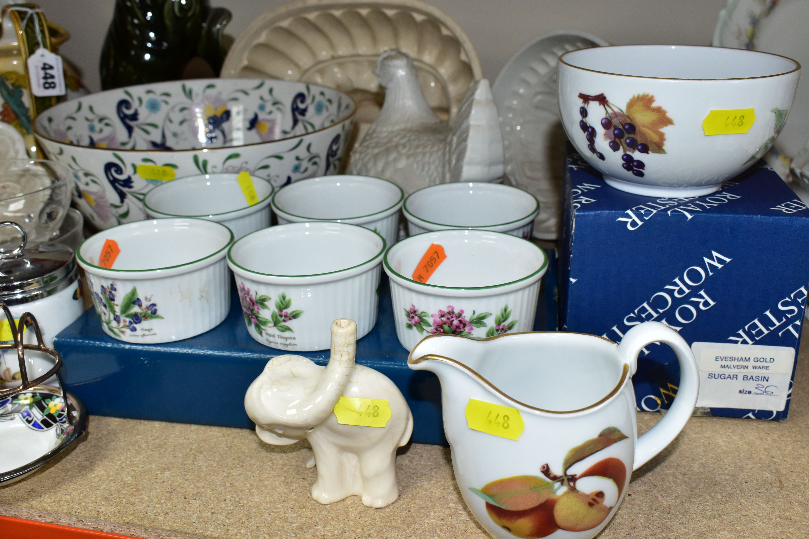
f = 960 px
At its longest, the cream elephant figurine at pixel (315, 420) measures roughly 9 cm.
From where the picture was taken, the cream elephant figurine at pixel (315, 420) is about 44 cm away.
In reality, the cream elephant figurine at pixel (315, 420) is 6 cm wide.
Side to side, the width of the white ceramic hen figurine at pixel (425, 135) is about 9 cm.
